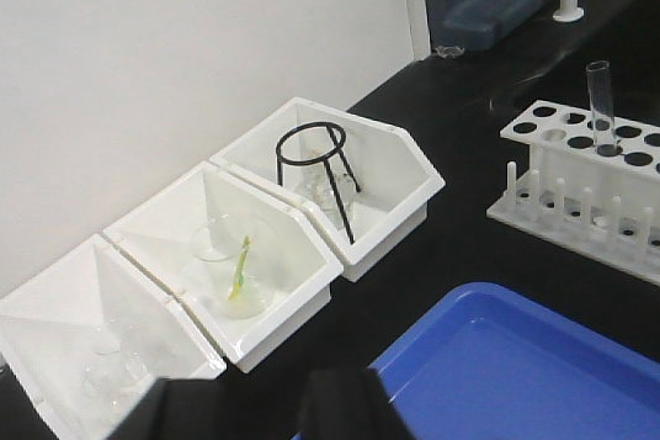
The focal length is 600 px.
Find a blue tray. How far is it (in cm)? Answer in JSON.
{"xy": [543, 419], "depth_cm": 51.6}
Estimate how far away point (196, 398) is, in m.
0.104
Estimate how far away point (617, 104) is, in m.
0.794
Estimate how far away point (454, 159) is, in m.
0.799
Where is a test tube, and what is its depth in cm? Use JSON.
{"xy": [599, 70], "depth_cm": 54.9}
